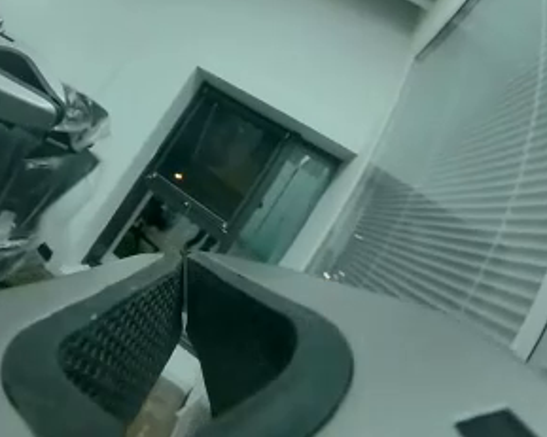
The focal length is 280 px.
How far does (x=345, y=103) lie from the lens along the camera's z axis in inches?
74.35

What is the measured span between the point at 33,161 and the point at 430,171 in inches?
53.79

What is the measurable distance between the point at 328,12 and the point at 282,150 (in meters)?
1.12

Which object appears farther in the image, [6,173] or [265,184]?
[265,184]

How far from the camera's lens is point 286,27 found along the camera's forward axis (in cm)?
182.9

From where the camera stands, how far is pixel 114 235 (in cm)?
226.9

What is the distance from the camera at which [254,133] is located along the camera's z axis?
213.4cm

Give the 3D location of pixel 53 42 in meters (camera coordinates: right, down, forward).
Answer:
(-1.932, -1.472, 1.697)

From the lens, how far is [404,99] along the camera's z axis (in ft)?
5.00

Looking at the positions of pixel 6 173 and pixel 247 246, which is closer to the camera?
pixel 6 173

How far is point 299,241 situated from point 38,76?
6.541 ft

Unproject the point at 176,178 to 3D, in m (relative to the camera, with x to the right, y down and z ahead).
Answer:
(-0.737, -0.284, 2.139)

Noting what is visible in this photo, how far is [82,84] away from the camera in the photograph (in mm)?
1762

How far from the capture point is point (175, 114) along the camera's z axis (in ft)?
6.44

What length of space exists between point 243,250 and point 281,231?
0.32m

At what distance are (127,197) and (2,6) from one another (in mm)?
2749

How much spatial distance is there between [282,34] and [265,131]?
745 millimetres

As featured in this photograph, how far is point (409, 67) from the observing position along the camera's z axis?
5.385 feet

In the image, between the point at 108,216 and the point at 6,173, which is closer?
the point at 6,173

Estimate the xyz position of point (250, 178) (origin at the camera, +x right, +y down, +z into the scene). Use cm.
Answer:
(-16.4, -29.1, 216.8)

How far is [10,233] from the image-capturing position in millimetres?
878
